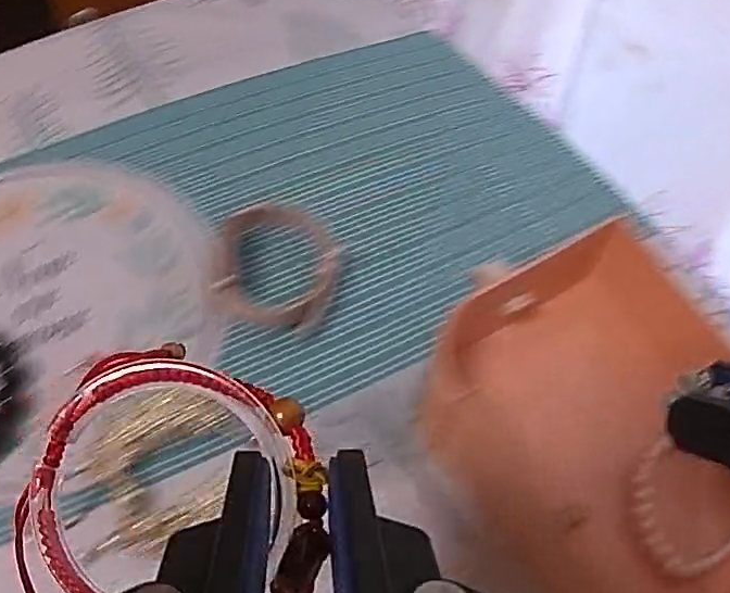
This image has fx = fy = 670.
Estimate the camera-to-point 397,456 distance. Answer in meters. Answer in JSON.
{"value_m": 0.279}
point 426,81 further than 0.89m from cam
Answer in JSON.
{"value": false}
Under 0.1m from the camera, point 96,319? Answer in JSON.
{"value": false}
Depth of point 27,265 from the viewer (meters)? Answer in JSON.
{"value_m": 0.317}
